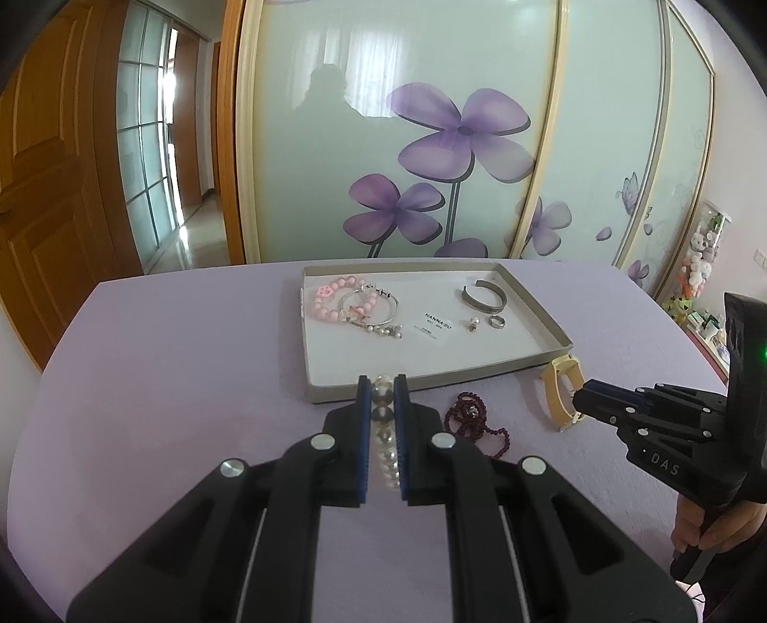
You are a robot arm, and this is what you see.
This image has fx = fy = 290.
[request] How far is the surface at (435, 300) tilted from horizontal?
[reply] Around 2 deg.
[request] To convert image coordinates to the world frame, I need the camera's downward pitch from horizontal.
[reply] Around 38 deg.
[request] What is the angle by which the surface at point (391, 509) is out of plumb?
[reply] Around 90 deg.
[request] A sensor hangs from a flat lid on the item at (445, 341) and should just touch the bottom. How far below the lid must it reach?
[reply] Around 25 mm.
